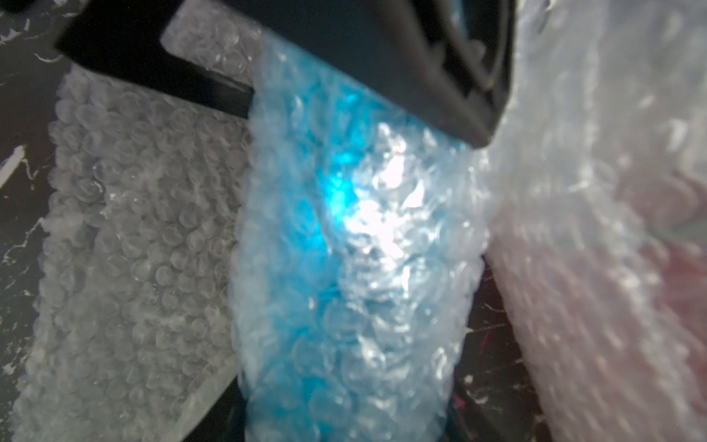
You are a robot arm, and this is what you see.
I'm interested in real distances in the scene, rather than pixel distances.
point (155, 385)–point (209, 325) distance = 4.2 cm
line length point (482, 336) to point (61, 136) = 22.4 cm
estimated depth of point (152, 389) = 12.5 cm
sensor-to-point (61, 136) distance = 12.8 cm
point (209, 325) z distance from camera = 12.0 cm
